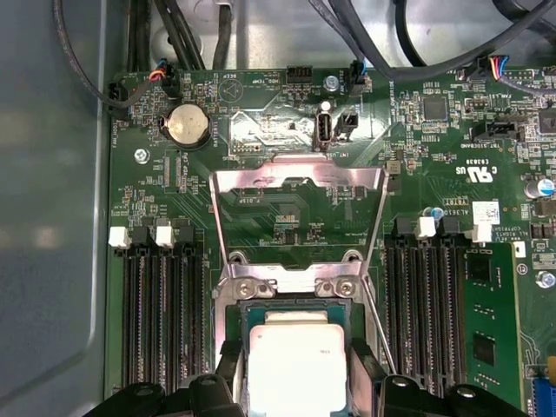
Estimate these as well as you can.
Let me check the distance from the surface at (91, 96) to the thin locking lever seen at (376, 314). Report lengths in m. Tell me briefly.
Around 0.166 m, point to point.
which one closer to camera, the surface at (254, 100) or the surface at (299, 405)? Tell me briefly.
It looks like the surface at (299, 405) is nearer.
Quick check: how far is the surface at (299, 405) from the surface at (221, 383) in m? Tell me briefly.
About 0.063 m.
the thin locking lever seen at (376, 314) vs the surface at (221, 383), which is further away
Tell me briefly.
The thin locking lever seen at (376, 314) is farther.
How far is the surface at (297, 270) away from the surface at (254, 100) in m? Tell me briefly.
Around 0.086 m, point to point.
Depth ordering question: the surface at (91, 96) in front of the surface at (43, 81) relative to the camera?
No
